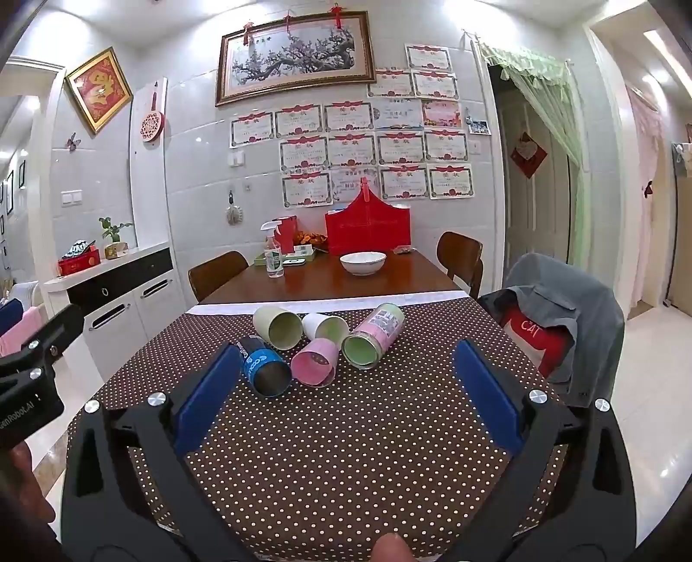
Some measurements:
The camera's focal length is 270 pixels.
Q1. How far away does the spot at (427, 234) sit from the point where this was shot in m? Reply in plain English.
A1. I'd estimate 1.49 meters.

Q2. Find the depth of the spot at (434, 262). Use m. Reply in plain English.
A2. That's 1.53 meters.

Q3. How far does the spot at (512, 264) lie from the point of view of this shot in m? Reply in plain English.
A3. 2.30 meters or so.

